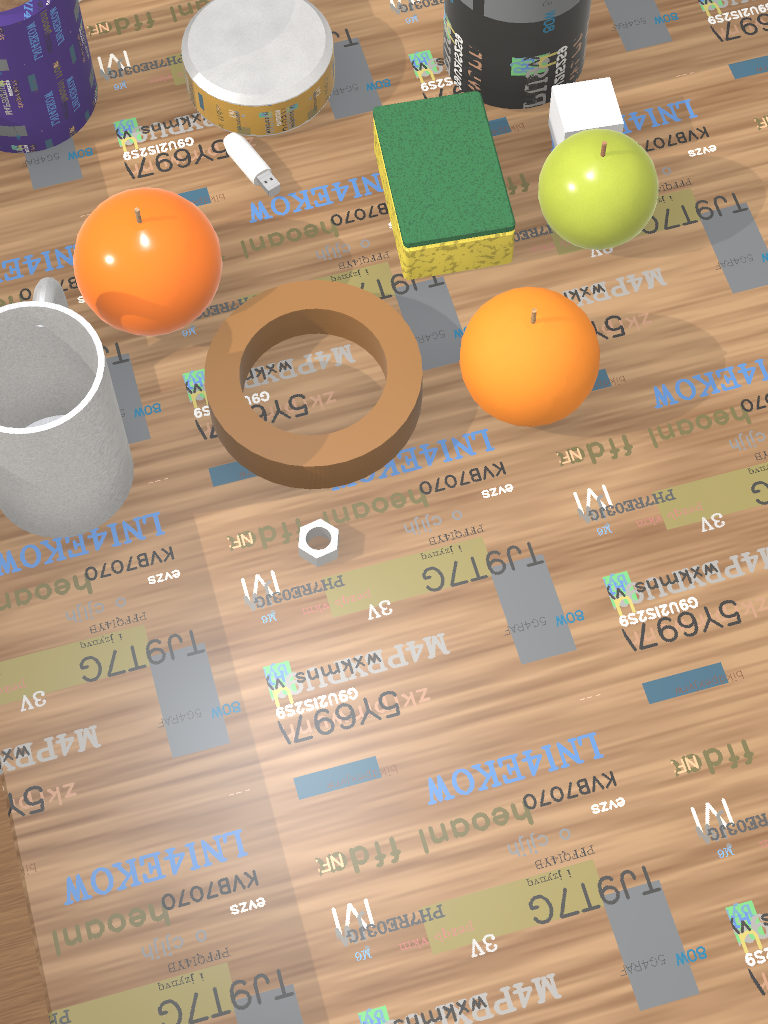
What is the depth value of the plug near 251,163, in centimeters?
106.8 centimetres
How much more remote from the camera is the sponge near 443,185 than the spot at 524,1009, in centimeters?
16.5 centimetres
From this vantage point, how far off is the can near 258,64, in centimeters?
107.0 centimetres
